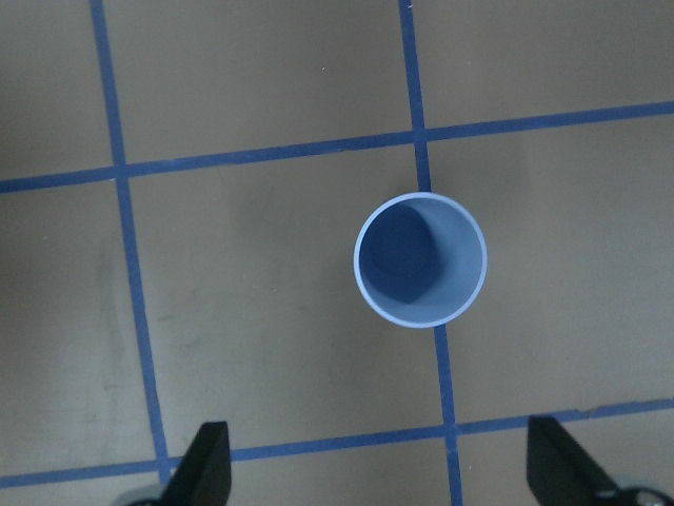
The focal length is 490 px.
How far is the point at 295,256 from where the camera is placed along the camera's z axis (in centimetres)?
39.1

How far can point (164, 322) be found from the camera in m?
0.395

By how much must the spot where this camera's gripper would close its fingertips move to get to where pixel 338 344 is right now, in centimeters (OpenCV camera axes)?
(-1.2, 1.6, 23.7)

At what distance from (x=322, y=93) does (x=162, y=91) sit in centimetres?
12.4

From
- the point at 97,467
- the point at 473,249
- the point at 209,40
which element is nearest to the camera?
the point at 473,249

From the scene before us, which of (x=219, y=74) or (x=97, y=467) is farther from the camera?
(x=97, y=467)

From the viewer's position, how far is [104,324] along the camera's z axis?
39.4cm

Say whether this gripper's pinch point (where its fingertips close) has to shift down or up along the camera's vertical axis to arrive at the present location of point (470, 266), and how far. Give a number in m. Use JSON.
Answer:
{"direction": "up", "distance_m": 0.049}

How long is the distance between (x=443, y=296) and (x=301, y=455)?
188mm

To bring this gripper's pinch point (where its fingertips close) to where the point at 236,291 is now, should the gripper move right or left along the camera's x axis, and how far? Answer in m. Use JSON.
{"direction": "left", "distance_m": 0.094}

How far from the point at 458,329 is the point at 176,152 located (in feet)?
0.869

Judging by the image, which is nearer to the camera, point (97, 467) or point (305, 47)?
point (305, 47)

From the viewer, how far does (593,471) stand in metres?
0.113

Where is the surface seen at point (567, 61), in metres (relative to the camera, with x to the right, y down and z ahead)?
(0.177, -0.149, 0.380)

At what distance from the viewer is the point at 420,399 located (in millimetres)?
401

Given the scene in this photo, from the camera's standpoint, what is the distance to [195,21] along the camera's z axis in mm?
375

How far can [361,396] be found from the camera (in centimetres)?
40.1

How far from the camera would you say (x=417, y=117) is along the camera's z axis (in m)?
0.383

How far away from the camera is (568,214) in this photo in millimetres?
390

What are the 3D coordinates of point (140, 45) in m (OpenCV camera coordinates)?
(-0.153, -0.159, 0.376)

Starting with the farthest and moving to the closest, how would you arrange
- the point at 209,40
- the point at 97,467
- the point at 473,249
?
the point at 97,467 → the point at 209,40 → the point at 473,249

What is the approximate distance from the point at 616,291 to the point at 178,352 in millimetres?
357

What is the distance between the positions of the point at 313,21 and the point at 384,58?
0.202 ft

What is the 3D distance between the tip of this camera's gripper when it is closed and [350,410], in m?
0.252

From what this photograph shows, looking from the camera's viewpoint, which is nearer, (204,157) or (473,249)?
(473,249)

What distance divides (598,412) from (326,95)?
13.37 inches

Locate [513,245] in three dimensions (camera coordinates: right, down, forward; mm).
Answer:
(139, -6, 391)
